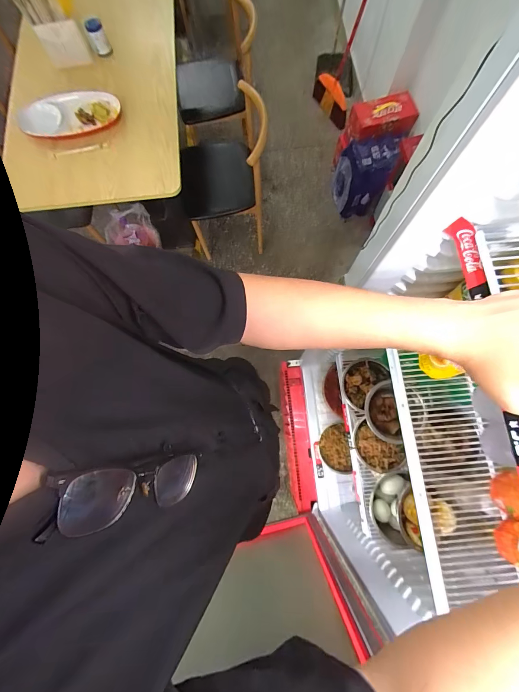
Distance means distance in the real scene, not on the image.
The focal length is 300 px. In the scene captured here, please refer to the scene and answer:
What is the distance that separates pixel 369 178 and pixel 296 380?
3.510ft

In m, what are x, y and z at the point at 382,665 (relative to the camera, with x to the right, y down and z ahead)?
(0.090, 0.235, 0.222)

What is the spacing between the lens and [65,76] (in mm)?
1002

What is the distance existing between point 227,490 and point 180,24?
245.5 centimetres

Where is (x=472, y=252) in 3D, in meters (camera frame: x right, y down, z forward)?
(0.222, -0.097, 0.313)

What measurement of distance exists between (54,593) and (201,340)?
22.6 cm

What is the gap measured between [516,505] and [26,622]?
1.884 feet

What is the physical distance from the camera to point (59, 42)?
93.5cm

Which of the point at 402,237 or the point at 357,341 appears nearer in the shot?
the point at 357,341

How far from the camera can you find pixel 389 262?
1.309 ft

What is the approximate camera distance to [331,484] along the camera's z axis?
3.417ft

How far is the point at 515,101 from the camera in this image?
0.644 feet

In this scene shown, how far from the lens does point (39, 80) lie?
3.330ft

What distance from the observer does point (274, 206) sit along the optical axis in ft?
5.499

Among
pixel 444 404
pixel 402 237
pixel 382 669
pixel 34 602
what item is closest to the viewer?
pixel 34 602

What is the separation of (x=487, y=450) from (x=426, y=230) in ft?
1.289

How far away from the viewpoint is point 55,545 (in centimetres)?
18.6

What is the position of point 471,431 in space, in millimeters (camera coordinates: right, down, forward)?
(525, 211, 745)

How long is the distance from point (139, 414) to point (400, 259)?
1.191 feet

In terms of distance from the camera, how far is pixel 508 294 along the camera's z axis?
0.879ft

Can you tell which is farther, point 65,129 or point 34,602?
point 65,129

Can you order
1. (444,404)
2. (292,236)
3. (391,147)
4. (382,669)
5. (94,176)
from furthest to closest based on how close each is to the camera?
(292,236) > (391,147) > (94,176) > (444,404) > (382,669)

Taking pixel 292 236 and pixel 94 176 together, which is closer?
pixel 94 176
